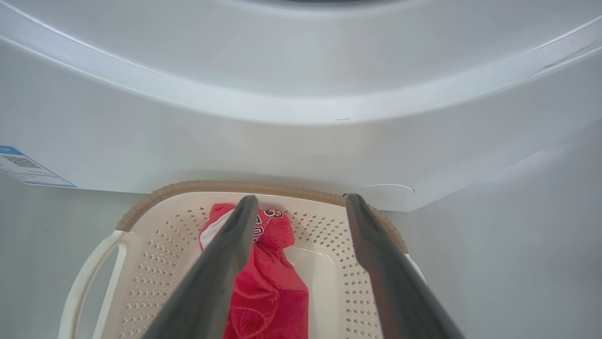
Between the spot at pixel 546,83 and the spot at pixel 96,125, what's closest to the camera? the spot at pixel 546,83
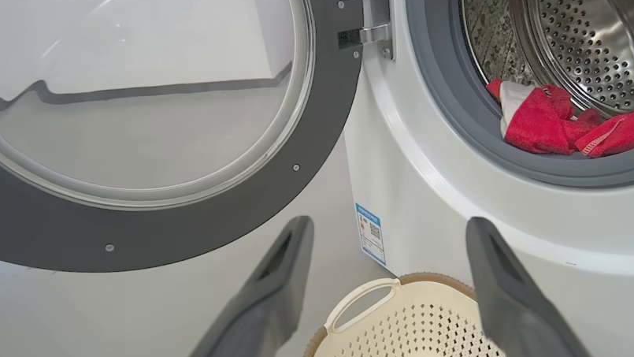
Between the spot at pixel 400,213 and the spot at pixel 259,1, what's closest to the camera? the spot at pixel 259,1
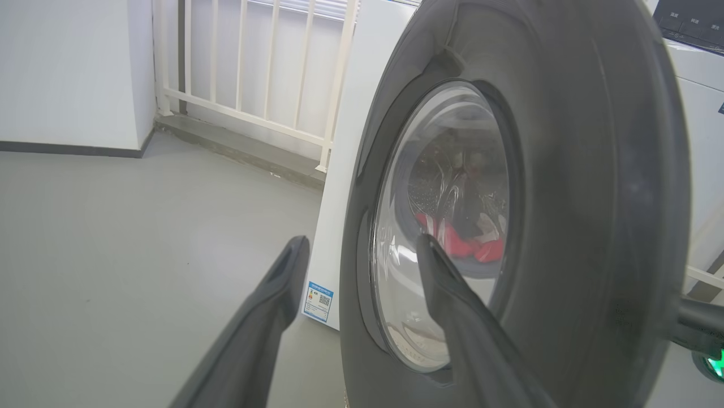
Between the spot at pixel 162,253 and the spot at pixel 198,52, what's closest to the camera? the spot at pixel 162,253
